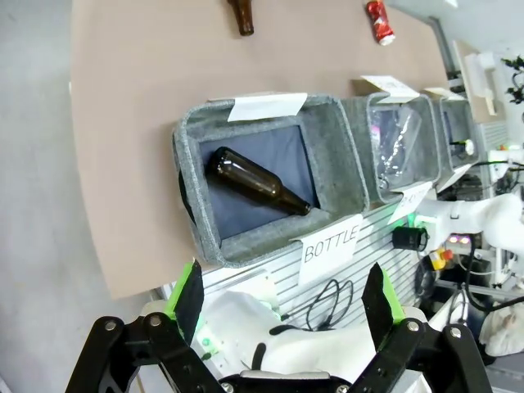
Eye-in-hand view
> A person stands across from the camera looking straight at it. To that person, is the sign on the right or left side of the brown bottle seen at (228, 168)?
left
> Told to pick the object farther right in the photo, which should the robot choose: the sign or the brown bottle seen at (228, 168)?
the sign
> If you convert top-origin pixel y to y-up coordinates using y' = height - y, which has the larger y', the sign or the brown bottle seen at (228, 168)?
the brown bottle
